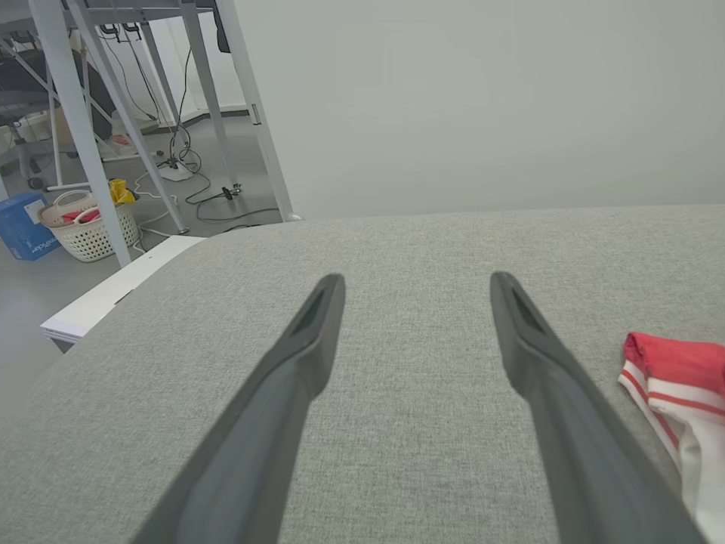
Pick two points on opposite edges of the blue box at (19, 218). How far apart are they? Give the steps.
True span ~ 23.0 cm
Opposite edges: (11, 197), (36, 258)
Apparent span = sqrt((36 - 11)**2 + (258 - 197)**2) = 66 px
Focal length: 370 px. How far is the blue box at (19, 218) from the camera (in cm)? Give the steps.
Distance = focal length * true span / apparent span = 370 * 23.0 / 66 = 128.9 cm
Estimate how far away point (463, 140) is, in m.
0.606
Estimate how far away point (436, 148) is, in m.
0.622
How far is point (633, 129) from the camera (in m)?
0.557
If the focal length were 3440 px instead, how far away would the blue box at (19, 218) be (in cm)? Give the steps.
Distance = focal length * true span / apparent span = 3440 * 23.0 / 66 = 1198.8 cm
